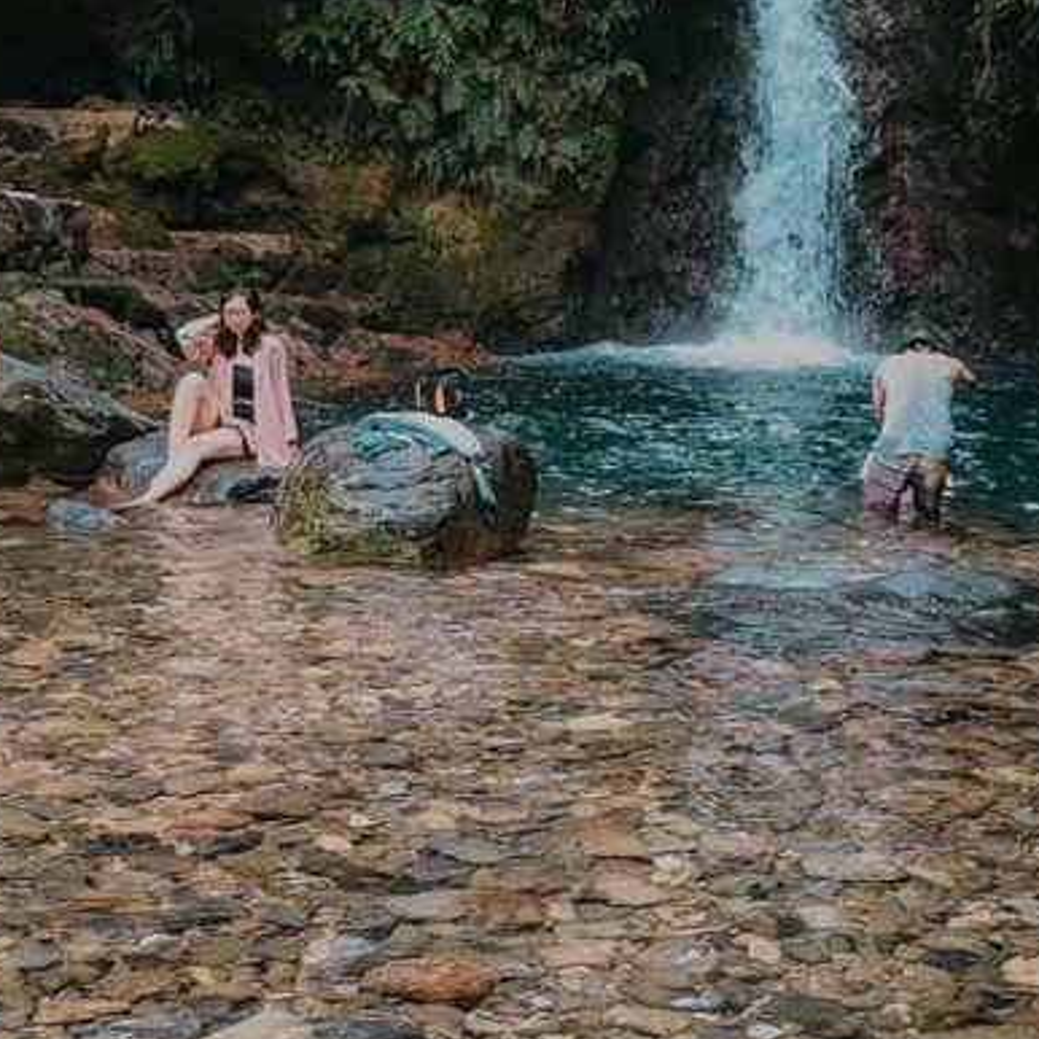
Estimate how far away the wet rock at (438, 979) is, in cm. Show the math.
Endpoints: (364, 976), (496, 986)
Physical span ~ 29.7 cm
Apparent span = sqrt((496 - 364)**2 + (986 - 976)**2) = 132 px
Focal length ~ 1670 px
Depth = focal length * physical span / apparent span = 1670 * 29.7 / 132 = 375.8 cm
